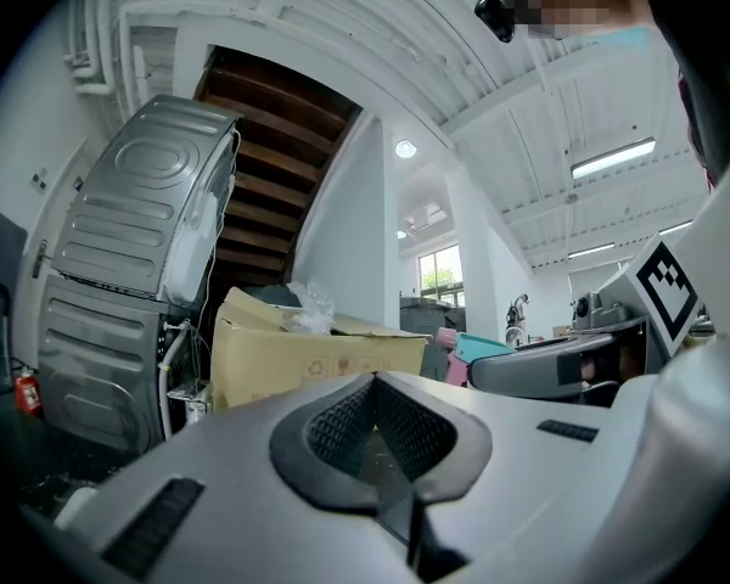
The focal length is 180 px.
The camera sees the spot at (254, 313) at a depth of 67.4 cm.
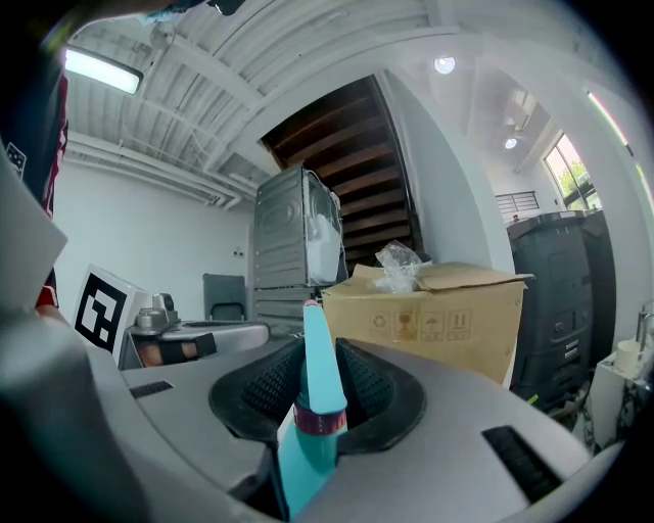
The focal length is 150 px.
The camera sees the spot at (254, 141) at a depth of 126.7 cm.
